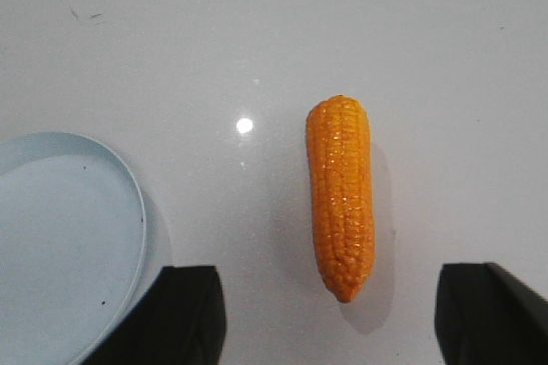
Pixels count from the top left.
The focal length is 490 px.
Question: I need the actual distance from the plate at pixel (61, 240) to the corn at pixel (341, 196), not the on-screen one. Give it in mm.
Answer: 210 millimeters

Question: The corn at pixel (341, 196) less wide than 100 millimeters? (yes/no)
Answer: yes

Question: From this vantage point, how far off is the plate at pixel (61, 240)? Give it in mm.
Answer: 360 millimeters

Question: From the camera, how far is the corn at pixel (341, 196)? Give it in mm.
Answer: 305 millimeters

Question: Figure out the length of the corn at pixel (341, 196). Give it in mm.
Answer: 135 millimeters

